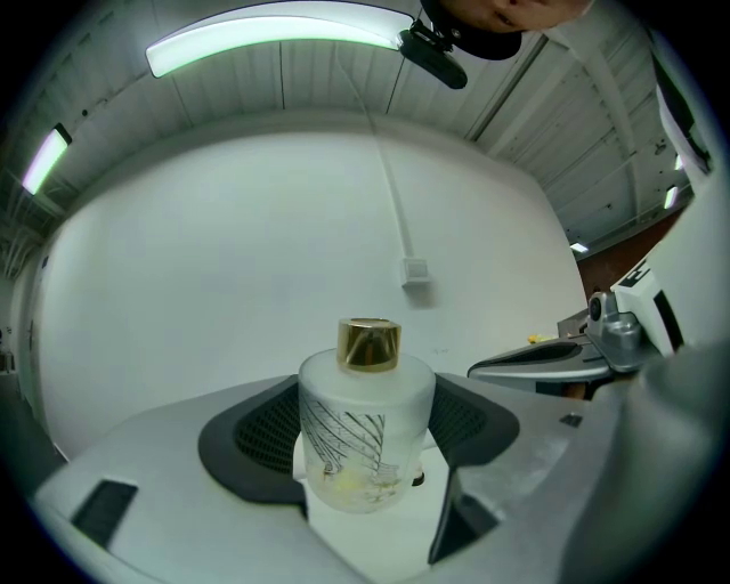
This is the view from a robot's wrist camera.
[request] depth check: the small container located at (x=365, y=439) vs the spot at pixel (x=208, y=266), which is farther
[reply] The spot at pixel (x=208, y=266)
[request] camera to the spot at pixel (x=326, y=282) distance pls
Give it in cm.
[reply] 51.3 cm
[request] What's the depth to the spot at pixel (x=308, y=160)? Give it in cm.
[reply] 64.9 cm
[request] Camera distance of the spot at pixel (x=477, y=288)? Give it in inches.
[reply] 24.4 in
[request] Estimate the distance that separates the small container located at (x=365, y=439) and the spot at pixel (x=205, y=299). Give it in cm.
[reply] 62.2 cm
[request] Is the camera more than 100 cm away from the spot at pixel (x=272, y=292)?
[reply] No
